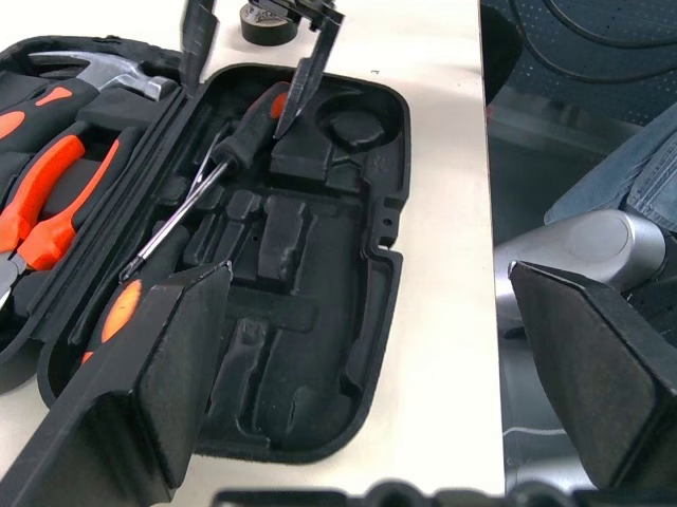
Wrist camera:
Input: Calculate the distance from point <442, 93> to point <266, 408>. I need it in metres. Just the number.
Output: 0.270
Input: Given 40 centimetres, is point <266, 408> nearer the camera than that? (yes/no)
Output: Yes.
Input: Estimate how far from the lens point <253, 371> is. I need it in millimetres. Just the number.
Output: 177
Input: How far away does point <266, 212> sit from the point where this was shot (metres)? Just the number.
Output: 0.225
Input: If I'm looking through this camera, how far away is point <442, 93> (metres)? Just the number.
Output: 0.329
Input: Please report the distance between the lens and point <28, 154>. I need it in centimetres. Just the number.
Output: 23.6
